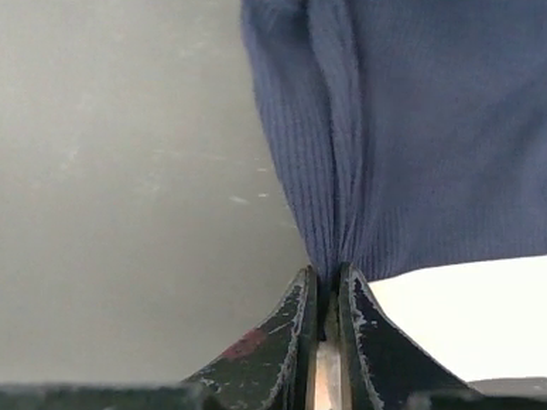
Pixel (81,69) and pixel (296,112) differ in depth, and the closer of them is pixel (296,112).
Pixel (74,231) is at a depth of 18.7cm.
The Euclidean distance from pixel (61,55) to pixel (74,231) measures 5.5cm.
